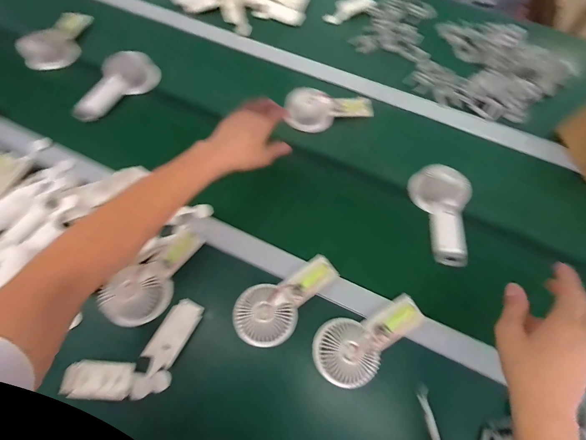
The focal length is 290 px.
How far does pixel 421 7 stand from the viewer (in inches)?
29.38

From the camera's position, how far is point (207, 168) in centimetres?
39.0

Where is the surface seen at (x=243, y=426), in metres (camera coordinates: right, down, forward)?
(-0.090, 0.375, 0.524)

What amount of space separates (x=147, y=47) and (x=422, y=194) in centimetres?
74.4

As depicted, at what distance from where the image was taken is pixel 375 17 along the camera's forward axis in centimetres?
73.8

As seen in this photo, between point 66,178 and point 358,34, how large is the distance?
2.346 feet

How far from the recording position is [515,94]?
0.616 meters

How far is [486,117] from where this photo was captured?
613mm

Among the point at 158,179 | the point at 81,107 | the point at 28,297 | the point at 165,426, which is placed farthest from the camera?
the point at 81,107

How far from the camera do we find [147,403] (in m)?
0.496

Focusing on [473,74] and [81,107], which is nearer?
[81,107]

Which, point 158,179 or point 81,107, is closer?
point 158,179

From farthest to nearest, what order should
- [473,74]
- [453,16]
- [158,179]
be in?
[453,16] > [473,74] > [158,179]

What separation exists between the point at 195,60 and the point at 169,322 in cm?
71.6

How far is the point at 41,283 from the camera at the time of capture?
11.42 inches

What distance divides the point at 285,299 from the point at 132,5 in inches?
47.44

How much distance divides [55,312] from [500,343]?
0.475 m

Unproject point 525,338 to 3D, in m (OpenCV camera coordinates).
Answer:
(0.236, 0.120, 0.291)

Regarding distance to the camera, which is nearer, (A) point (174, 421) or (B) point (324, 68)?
(A) point (174, 421)

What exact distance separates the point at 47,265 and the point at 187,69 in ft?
2.321

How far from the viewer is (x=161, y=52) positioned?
2.449 feet

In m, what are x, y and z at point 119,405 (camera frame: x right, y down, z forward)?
(-0.285, 0.306, 0.472)

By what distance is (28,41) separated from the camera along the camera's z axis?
0.646m
